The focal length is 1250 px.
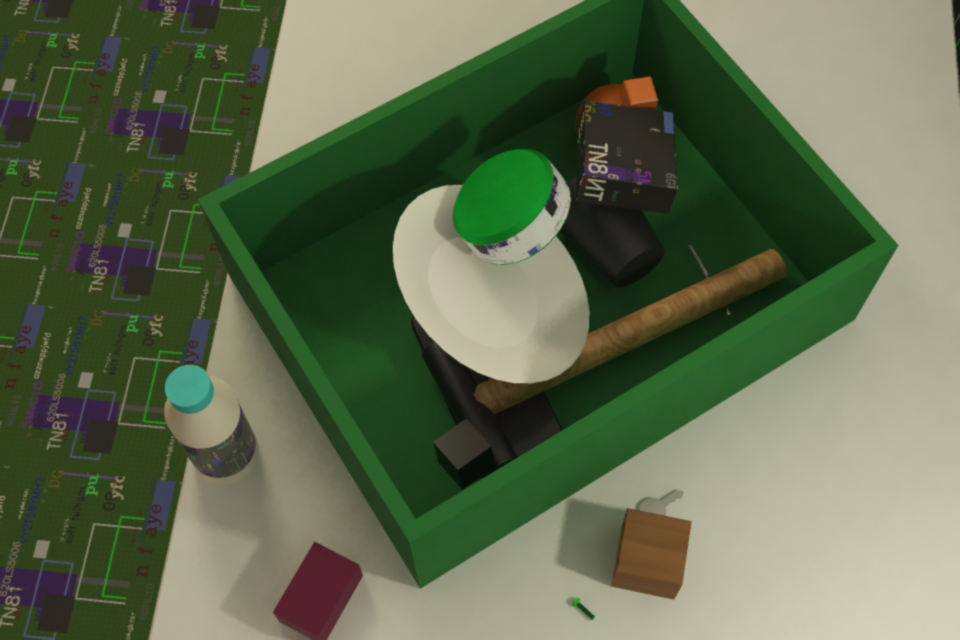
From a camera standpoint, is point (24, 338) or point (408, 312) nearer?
point (408, 312)

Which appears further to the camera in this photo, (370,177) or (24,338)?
(24,338)

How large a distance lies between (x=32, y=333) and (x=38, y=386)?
0.093m

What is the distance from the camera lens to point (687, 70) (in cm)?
99.7

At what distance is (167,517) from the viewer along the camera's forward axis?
5.978 ft

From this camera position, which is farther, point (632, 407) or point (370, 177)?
point (370, 177)

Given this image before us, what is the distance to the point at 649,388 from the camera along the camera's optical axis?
831 mm

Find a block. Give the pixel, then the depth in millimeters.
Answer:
[464, 454], 866 millimeters

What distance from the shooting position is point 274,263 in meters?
1.008

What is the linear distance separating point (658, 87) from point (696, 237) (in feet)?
0.455

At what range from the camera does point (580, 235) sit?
3.165 ft

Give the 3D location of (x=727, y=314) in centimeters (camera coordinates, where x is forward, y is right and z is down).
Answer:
(98.2, 19.5, -0.4)

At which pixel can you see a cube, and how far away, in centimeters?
[639, 93], 97.5 centimeters

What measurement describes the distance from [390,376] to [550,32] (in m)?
0.293

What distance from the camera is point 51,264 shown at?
2.009m

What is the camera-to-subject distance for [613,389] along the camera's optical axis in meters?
0.958

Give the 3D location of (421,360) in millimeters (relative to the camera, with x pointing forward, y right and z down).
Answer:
(971, -46, 32)

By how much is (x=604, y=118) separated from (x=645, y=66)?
0.123m

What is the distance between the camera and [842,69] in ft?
3.578
